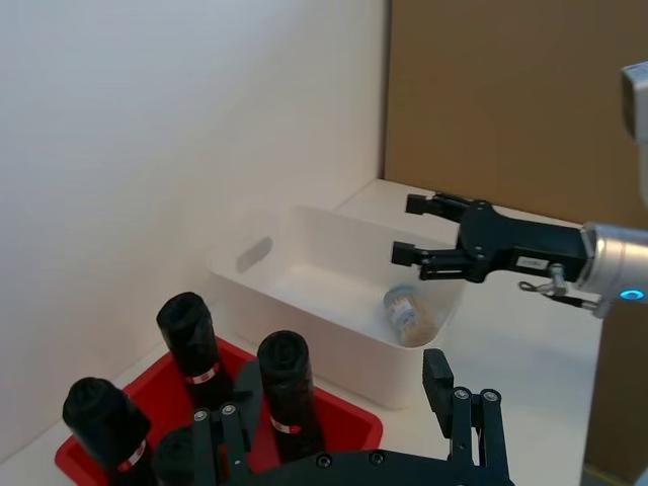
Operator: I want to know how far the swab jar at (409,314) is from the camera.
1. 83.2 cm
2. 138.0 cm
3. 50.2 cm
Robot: 3.
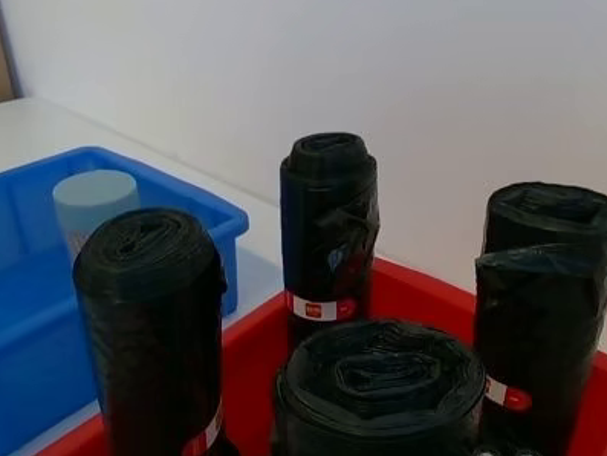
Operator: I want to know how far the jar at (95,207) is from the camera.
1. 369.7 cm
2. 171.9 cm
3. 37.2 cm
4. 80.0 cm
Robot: 3.
